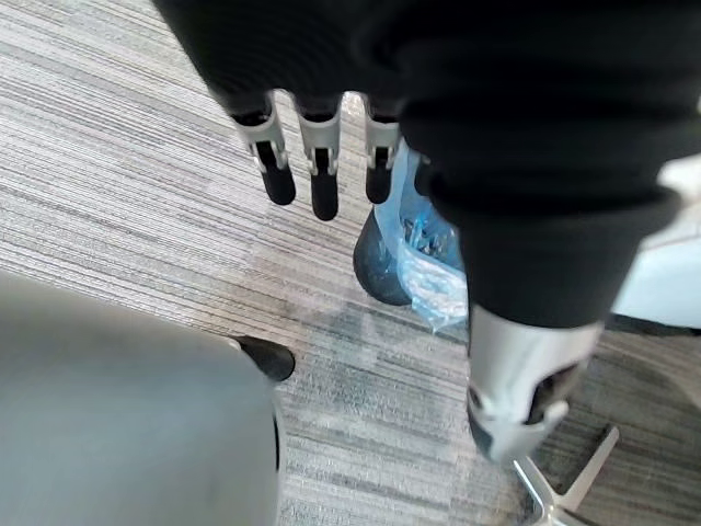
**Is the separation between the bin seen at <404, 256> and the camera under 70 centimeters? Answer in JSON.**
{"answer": true}

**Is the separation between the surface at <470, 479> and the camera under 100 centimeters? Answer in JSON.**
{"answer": true}

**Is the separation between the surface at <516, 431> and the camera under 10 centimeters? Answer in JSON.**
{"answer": true}

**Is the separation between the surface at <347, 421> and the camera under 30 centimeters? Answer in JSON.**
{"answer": false}

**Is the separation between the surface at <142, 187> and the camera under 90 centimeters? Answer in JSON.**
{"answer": true}

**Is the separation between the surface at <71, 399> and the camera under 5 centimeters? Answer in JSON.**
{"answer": false}

